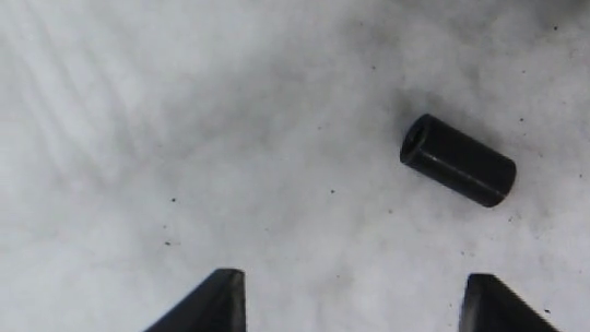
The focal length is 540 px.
Looking at this photo, what's the depth of the black sleeve?
=> 16.0 cm.
Can you estimate how long the black sleeve is?
=> 3.6 cm.
need width of the black sleeve
=> 1.7 cm.
